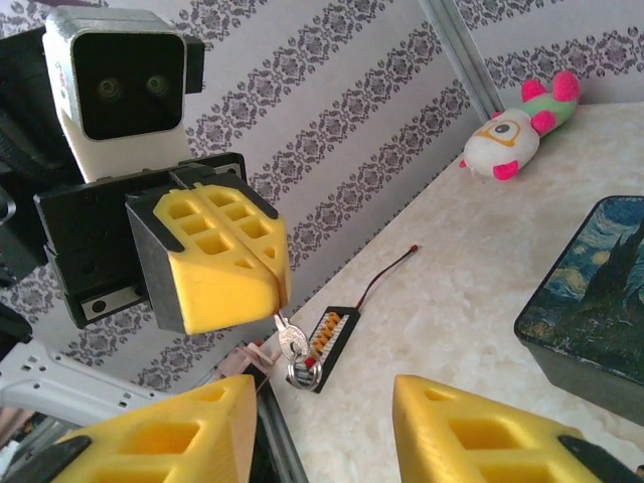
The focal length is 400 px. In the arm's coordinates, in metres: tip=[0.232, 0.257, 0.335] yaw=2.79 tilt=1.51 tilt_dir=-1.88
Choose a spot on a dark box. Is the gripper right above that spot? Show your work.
Dark box: at (580, 324)
Spot straight below the gripper: below the picture
Error right in the picture ≈ 0.086 m
Error up in the picture ≈ 0.177 m
Picture right, in the arm's axes = (cos(yaw), sin(yaw)) = (cos(2.79), sin(2.79)) = (-0.939, 0.344)
Picture up, in the arm's axes = (-sin(yaw), cos(yaw)) = (-0.344, -0.939)
Move = error right · picture right + error up · picture up = 0.086 · (-0.939, 0.344) + 0.177 · (-0.344, -0.939) = (-0.142, -0.137) m
Target = tip + move = (0.232, 0.257) + (-0.142, -0.137) = (0.090, 0.120) m
Distance to move = √((-0.142)² + (-0.137)²) = 0.197 m
Lined up (within 0.02 m)? 0.197 ≥ 0.02, so no
